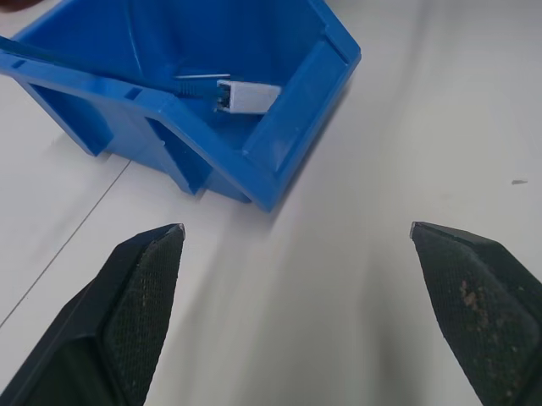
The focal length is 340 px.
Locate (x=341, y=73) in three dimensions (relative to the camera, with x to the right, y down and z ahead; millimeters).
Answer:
(41, -77, 194)

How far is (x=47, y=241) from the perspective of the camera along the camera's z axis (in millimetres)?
222

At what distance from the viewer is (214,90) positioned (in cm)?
20.8

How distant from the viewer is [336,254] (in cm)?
17.3

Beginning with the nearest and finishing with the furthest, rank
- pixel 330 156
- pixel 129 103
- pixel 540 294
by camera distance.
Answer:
pixel 540 294, pixel 129 103, pixel 330 156

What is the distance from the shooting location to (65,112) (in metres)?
0.206

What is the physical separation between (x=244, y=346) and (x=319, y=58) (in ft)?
0.509

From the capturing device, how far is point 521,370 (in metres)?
0.059

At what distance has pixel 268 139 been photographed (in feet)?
0.533

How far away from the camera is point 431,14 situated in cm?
25.2

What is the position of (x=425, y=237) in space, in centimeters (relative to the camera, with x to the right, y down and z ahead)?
(4.4, 0.9, 9.4)

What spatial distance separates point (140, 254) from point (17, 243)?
212 mm

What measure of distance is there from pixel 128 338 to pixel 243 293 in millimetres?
112

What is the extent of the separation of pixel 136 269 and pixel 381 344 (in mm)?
115

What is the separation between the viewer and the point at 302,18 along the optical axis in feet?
0.612

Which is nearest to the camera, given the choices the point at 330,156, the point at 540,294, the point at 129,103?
the point at 540,294

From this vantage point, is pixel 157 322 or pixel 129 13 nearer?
pixel 157 322

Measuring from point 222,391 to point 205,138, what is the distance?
114 millimetres

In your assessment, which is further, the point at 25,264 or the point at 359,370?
the point at 25,264

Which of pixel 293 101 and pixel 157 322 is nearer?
pixel 157 322

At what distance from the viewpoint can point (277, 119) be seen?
0.547 ft

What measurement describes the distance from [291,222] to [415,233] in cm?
9.3

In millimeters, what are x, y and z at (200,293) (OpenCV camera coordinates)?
(-38, 48, 179)
